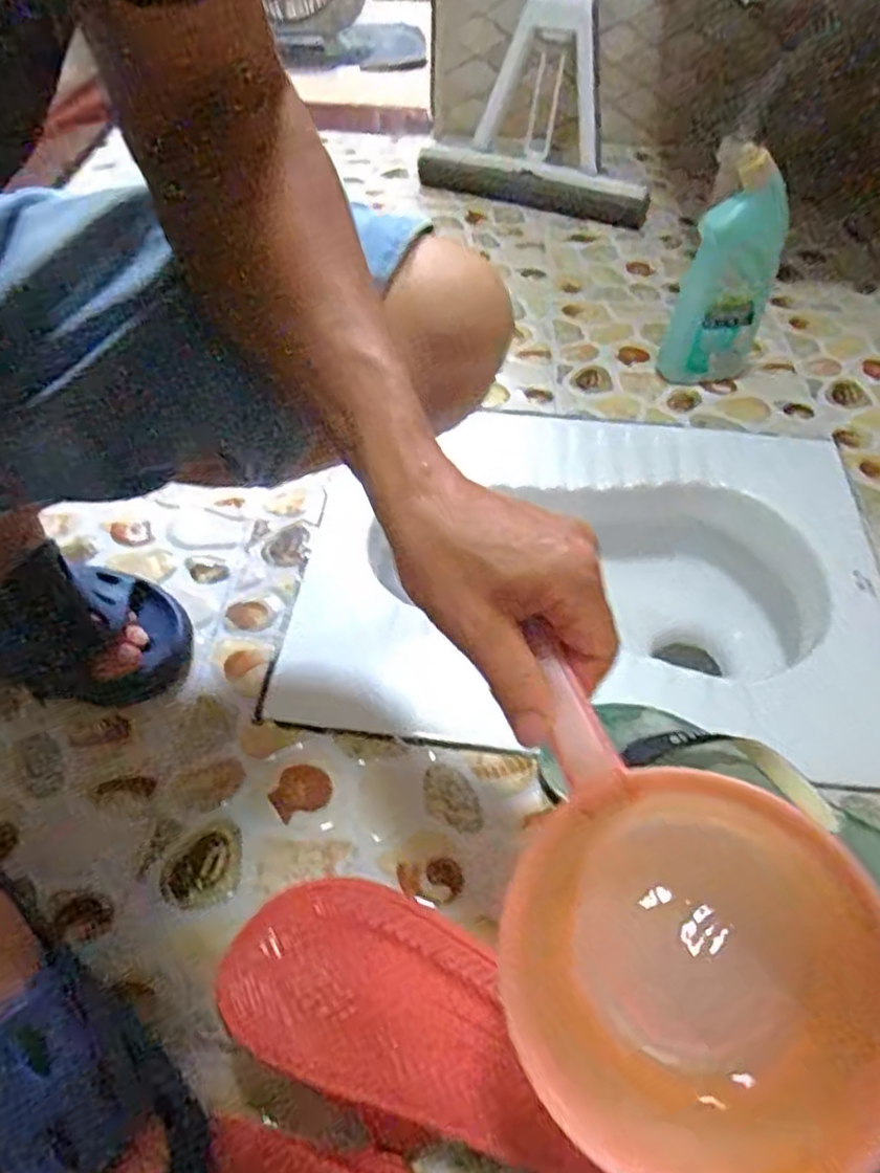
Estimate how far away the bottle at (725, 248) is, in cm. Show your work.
Edge pixels: (764, 147), (693, 385)
Physical size ~ 27.1 cm
Size in the image = sqrt((764 - 693)**2 + (385 - 147)**2) = 248 px
Focal length ~ 730 px
Depth = focal length * physical size / size in the image = 730 * 27.1 / 248 = 79.8 cm
